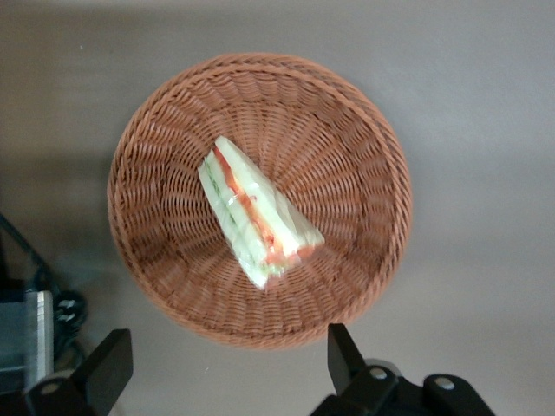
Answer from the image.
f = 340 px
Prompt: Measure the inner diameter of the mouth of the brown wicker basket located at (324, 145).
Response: 0.274 m

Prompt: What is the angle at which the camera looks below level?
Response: 77 degrees

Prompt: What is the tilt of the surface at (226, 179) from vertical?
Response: 41 degrees

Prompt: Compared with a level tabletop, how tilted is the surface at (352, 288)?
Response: 62 degrees

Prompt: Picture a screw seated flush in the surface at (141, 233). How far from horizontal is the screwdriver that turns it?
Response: 32 degrees

